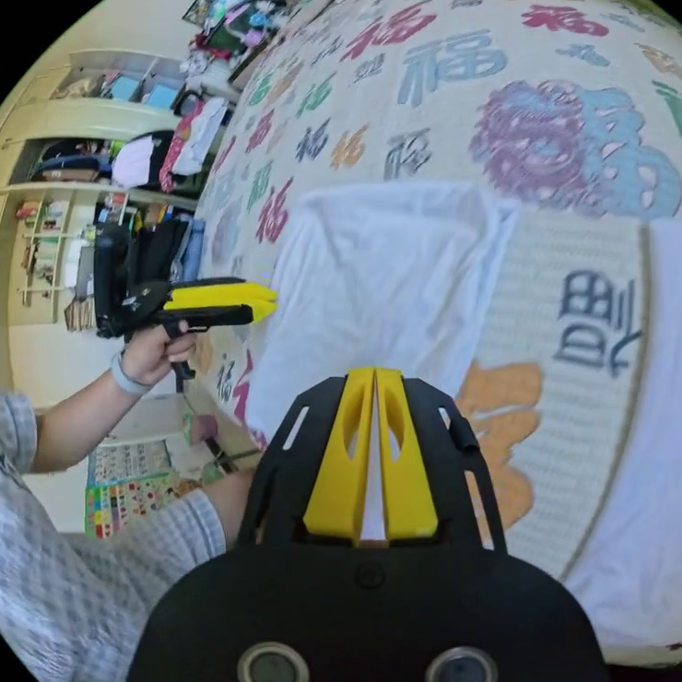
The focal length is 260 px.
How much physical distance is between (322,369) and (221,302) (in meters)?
0.13

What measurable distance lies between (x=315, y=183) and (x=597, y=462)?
37.1 cm

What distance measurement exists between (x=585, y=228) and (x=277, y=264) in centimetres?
31.9

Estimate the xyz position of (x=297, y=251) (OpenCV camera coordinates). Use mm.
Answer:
(-53, -106, 298)

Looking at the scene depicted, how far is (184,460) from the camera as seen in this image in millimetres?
1509

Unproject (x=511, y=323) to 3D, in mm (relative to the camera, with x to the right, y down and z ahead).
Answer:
(105, -13, 139)

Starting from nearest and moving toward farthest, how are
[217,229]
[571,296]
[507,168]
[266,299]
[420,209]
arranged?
1. [571,296]
2. [507,168]
3. [420,209]
4. [266,299]
5. [217,229]

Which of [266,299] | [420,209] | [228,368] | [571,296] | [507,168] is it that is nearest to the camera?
[571,296]

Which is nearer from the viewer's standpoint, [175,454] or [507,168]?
[507,168]

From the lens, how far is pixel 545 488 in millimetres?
112

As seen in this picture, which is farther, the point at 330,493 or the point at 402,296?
the point at 402,296

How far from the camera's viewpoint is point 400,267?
20.0 centimetres

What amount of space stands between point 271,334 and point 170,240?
1.544ft

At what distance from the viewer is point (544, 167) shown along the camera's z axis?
0.12 meters

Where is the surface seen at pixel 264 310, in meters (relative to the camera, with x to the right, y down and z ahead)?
(-0.090, -0.037, 0.298)

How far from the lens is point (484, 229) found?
6.01 inches

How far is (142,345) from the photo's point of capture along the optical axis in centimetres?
25.5

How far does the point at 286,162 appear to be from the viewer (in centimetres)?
34.9

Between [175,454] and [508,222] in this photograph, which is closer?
[508,222]

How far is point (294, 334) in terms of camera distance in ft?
0.96

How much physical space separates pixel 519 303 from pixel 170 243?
2.333ft

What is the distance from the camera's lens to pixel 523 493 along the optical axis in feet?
0.40

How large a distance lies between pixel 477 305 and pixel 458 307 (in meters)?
0.01
